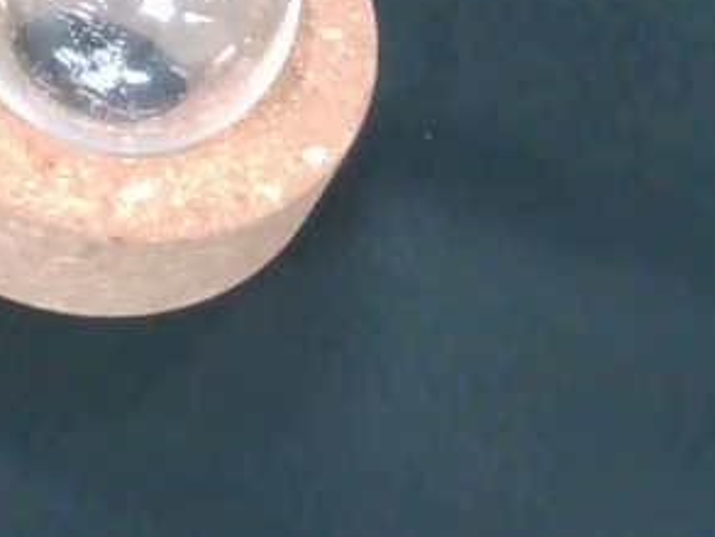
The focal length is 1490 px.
Q1. i need the depth for the spot at pixel <59, 521>
Answer in a sentence.
A1. Its depth is about 0.215 m.

Q2. distance between the spot at pixel <689, 320> and the spot at pixel <154, 10>? Tell me briefly.
A2. Straight line: 0.114 m.

Q3. How far away from the viewer does the spot at pixel <262, 1> sit? Answer in a sentence.
A3. I'd say 0.215 m.

